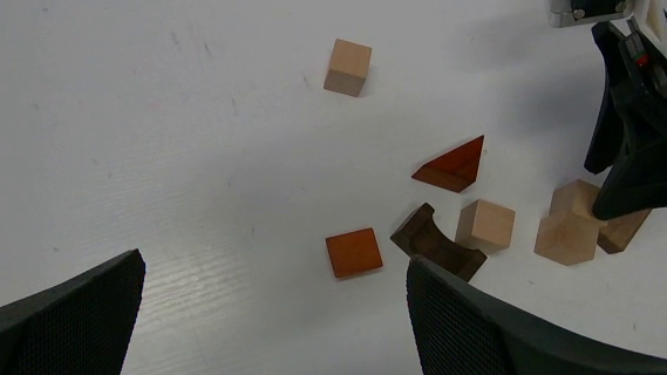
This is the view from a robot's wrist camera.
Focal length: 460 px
Q1. From this photo, how wide is the tan cube at column 485, row 223, in inches?
A1. 1.5 inches, roughly.

Q2. Does the reddish square at column 353, row 251 measure less than 3 inches from side to side? Answer yes or no.
A2. Yes

Q3. Could you tell me how far apart the red triangle at column 451, row 170 and the reddish square at column 353, row 251 really are, in inches?
A3. 3.8 inches

Q4. What's the depth to the red triangle at column 451, row 170, in inches?
A4. Maybe 13.6 inches.

